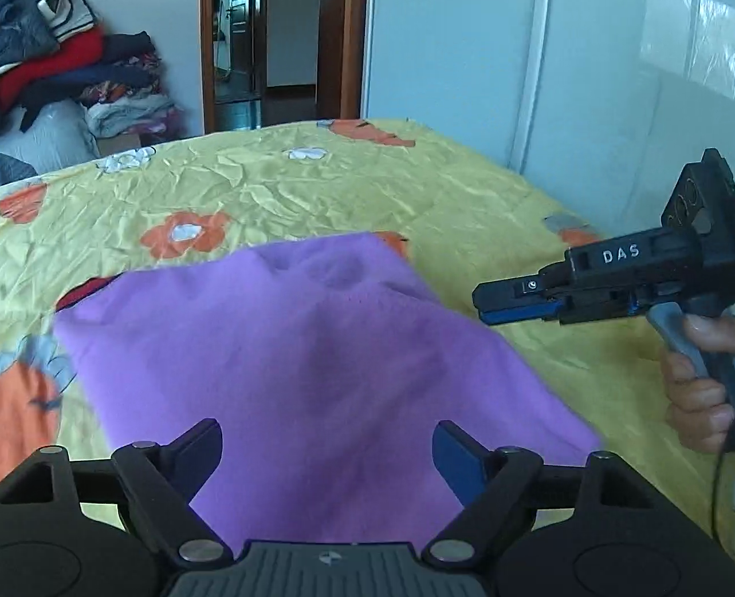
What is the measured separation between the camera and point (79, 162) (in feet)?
4.777

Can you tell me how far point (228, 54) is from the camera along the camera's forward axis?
3.595 m

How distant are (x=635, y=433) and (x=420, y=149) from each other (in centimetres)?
53.7

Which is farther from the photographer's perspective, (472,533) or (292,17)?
(292,17)

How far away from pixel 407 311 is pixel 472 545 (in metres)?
0.228

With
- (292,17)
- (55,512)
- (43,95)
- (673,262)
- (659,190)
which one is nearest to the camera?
(55,512)

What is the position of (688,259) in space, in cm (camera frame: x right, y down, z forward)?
(16.8, -2.3, 17.5)

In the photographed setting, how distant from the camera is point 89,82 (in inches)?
54.93

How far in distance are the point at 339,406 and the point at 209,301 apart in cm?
12.8

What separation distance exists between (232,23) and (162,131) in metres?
2.500

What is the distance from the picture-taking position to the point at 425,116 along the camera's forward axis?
118.1cm

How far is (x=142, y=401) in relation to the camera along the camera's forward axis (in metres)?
0.218

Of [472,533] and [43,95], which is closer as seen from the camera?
[472,533]

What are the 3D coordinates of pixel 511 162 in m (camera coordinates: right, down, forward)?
(0.343, -0.321, 0.933)

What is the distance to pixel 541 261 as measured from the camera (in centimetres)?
41.4

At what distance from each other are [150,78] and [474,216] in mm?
1874

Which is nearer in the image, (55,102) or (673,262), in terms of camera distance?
(673,262)

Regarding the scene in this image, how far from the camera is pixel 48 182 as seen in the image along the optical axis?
51.1 centimetres

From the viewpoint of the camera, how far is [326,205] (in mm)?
466

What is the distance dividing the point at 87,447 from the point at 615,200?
2.904ft

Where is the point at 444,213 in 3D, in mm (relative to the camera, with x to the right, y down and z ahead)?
(89, -97, 476)

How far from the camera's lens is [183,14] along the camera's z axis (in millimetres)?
1736

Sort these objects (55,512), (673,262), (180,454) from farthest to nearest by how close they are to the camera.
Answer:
1. (673,262)
2. (180,454)
3. (55,512)
